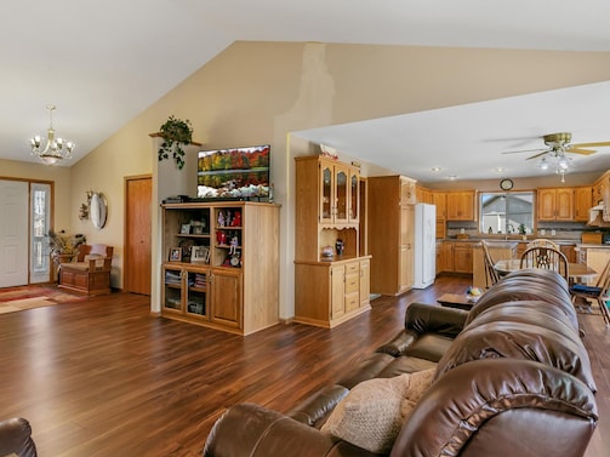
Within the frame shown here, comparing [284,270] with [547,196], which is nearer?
[284,270]

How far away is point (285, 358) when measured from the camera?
3.54m

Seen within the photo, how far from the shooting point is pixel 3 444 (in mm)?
1210

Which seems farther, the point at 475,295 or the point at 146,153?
the point at 146,153

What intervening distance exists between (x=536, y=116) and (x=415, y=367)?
315 centimetres

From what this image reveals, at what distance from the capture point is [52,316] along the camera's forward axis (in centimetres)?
493

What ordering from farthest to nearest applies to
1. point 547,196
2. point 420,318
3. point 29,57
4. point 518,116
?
point 547,196
point 29,57
point 518,116
point 420,318

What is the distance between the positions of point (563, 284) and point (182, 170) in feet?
15.7

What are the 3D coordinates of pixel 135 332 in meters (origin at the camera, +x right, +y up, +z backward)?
(-1.99, -1.23, -4.33)

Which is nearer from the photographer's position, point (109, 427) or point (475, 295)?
point (109, 427)

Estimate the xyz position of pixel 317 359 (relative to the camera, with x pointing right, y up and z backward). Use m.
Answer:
(0.12, -1.25, -3.52)

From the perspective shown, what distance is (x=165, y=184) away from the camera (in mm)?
5185

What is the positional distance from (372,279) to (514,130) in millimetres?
3429

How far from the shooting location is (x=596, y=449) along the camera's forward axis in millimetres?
2116

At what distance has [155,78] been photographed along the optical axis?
5.62 metres

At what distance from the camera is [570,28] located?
2.75m

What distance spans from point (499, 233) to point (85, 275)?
904 centimetres

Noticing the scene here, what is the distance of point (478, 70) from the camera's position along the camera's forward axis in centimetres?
344

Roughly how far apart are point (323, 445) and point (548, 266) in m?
4.75

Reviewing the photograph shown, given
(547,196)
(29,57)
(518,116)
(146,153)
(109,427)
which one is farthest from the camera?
(547,196)

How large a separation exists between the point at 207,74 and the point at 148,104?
1.43 metres

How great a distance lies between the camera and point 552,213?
8186 millimetres

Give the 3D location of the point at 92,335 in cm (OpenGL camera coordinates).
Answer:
(-241, -121, -418)
